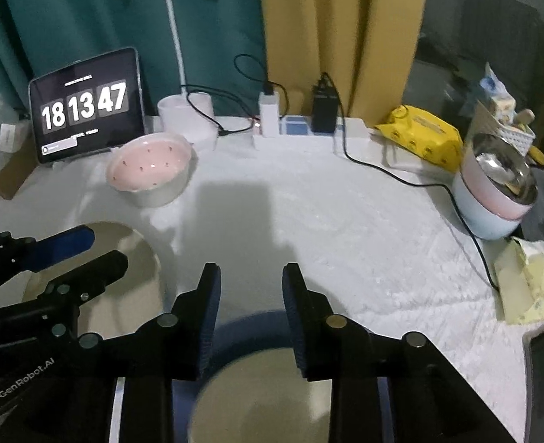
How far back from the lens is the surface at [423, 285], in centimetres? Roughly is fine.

26 cm

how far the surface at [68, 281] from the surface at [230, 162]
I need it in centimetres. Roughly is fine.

31 cm

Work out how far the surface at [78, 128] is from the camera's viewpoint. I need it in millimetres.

367 mm

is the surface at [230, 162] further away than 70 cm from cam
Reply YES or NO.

NO

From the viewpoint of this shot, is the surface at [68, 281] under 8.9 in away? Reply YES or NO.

YES

